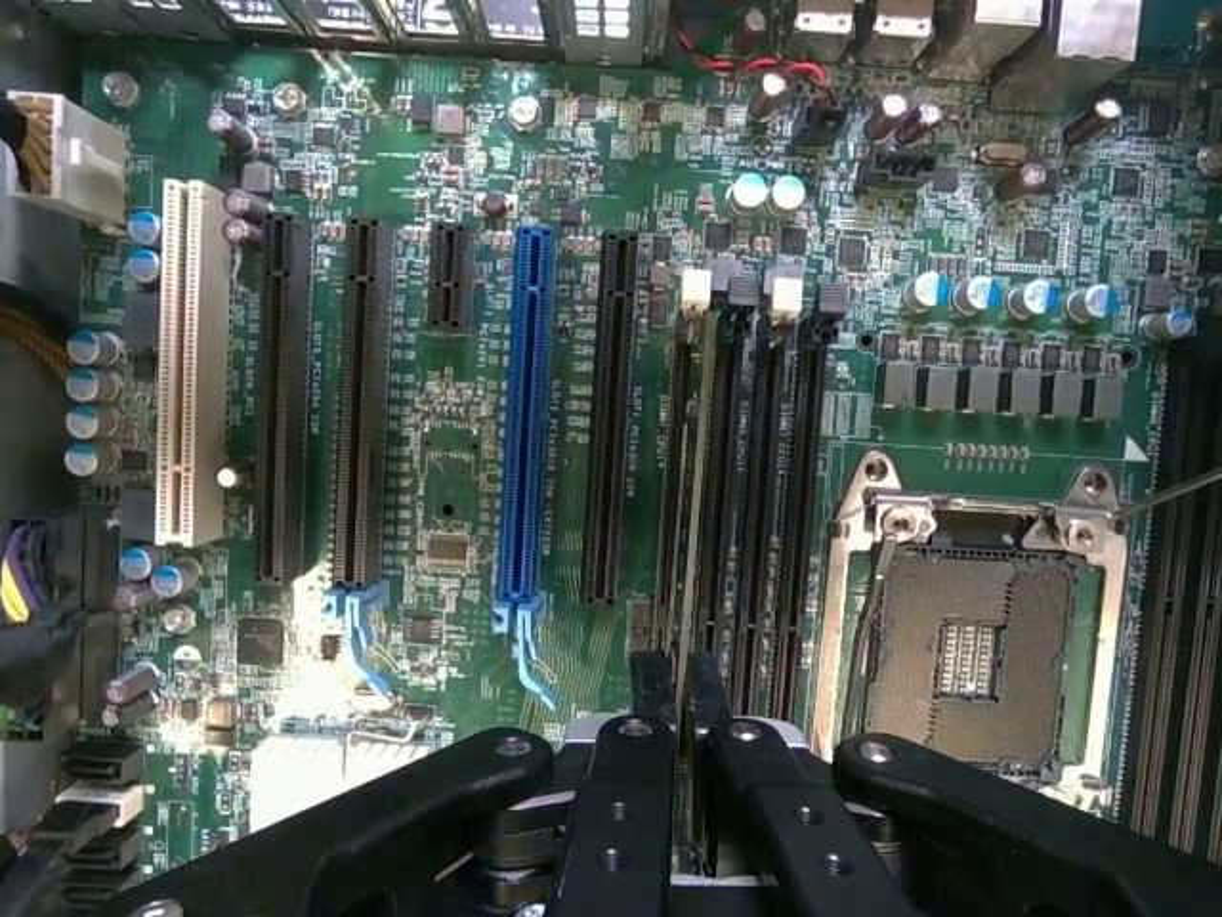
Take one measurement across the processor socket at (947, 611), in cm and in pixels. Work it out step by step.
True size: about 7.7 cm
Edge pixels: (825, 598), (1119, 630)
Size in pixels = sqrt((1119 - 825)^2 + (630 - 598)^2) = 296 px
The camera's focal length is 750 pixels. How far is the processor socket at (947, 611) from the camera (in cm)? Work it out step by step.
Distance = focal length * true size / size in pixels = 750 * 7.7 / 296 = 19.5 cm
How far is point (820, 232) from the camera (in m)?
0.18
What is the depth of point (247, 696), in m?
0.19
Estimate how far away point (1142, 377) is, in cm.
18.7
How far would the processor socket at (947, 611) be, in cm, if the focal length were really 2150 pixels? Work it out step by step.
Distance = focal length * true size / size in pixels = 2150 * 7.7 / 296 = 55.9 cm
